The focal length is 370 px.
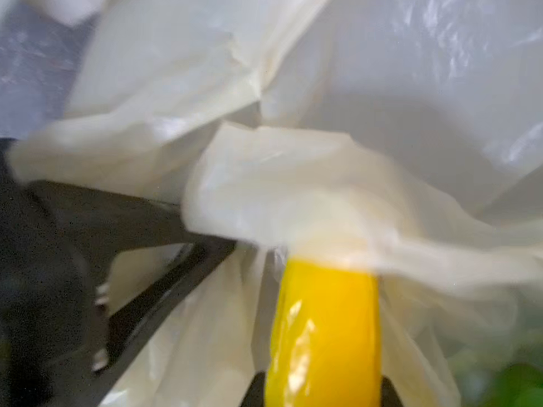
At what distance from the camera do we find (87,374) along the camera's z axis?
9.8 centimetres

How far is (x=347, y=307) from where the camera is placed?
0.257 ft

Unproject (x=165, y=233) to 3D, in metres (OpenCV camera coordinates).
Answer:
(-0.027, 0.007, 0.107)

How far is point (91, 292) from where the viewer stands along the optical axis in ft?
0.281

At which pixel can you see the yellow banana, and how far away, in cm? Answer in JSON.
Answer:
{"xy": [323, 336], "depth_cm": 7.7}

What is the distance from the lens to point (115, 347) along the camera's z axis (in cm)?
11.5

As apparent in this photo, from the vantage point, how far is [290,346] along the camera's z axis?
0.077 m

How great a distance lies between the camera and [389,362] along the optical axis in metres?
0.108

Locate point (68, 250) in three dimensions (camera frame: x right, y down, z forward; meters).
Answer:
(-0.039, 0.008, 0.082)

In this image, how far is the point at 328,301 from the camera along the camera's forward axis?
0.079 metres

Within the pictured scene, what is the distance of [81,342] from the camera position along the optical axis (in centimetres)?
8.8
